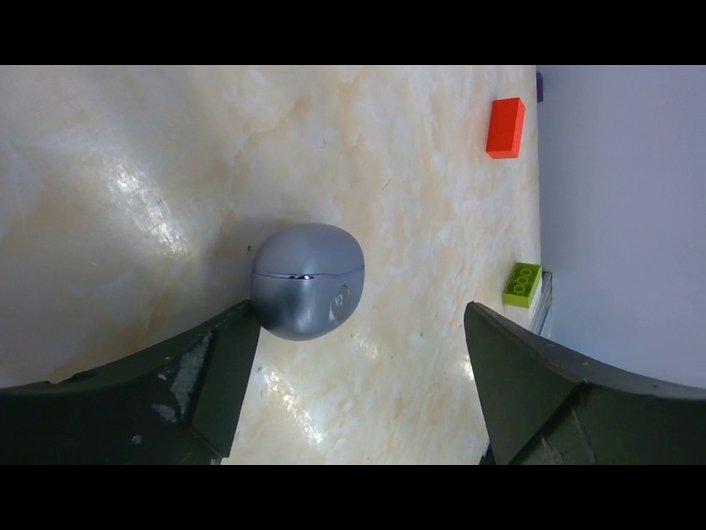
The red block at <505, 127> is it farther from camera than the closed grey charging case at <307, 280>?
yes
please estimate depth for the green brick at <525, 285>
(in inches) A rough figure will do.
18 inches
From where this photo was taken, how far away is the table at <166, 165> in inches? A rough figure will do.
5 inches
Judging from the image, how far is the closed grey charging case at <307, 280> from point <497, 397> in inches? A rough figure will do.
3 inches
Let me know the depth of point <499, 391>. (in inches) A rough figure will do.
4 inches
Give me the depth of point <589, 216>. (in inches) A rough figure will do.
24 inches
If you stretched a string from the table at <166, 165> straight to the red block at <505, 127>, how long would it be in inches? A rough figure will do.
12 inches
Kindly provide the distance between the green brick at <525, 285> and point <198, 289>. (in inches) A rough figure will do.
17 inches
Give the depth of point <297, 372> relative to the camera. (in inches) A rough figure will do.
7 inches
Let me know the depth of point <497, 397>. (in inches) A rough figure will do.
4 inches
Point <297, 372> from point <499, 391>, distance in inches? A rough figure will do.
4 inches
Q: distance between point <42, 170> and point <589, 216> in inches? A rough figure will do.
28 inches
